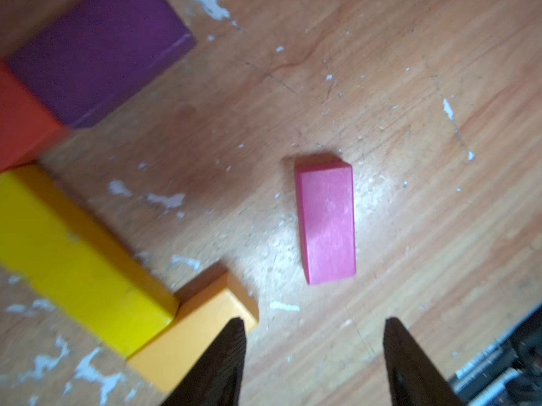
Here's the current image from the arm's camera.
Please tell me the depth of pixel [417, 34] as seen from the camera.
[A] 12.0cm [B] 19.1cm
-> [A]
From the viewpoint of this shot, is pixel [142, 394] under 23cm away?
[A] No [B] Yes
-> [B]
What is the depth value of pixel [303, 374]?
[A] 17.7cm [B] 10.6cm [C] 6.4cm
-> [A]
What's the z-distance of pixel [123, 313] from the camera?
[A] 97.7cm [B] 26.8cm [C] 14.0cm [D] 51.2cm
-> [C]
